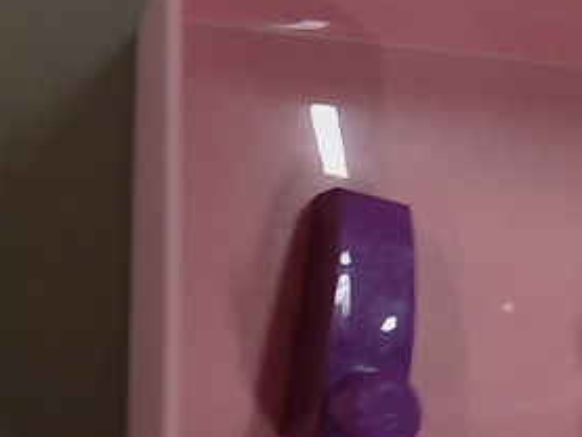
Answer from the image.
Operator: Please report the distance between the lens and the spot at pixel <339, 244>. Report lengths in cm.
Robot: 35.2 cm
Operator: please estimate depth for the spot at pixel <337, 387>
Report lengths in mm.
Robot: 330 mm
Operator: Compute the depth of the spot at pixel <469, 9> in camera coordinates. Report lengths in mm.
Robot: 378 mm
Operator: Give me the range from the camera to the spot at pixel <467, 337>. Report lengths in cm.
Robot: 39.8 cm
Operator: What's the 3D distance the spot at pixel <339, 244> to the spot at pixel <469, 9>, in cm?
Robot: 10.7 cm
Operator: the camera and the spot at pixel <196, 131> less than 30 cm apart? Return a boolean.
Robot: False
